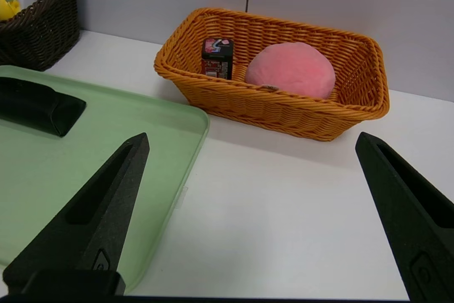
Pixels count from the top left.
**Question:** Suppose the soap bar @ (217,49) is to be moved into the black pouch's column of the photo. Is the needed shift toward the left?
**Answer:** yes

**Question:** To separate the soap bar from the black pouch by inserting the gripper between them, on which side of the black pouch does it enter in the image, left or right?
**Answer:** right

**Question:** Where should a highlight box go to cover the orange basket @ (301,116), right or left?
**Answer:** right

